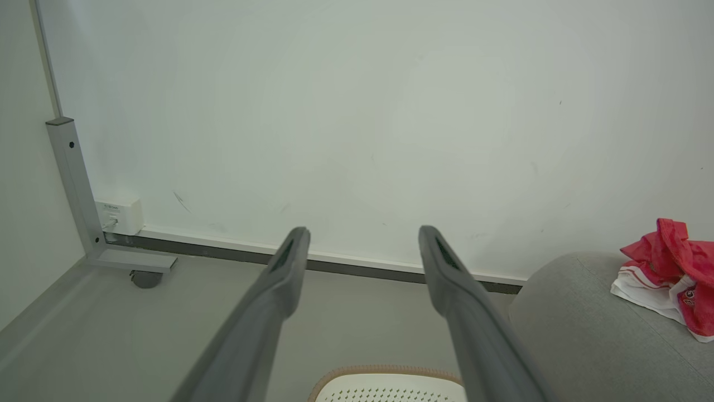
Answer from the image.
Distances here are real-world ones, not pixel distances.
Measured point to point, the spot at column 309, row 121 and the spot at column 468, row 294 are 24 inches apart.
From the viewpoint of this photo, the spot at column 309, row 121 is 25 inches away.
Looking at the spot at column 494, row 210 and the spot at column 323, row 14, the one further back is the spot at column 494, row 210.
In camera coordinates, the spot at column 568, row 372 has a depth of 19 inches.
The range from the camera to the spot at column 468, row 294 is 3 inches.
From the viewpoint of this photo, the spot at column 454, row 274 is 3 inches away.
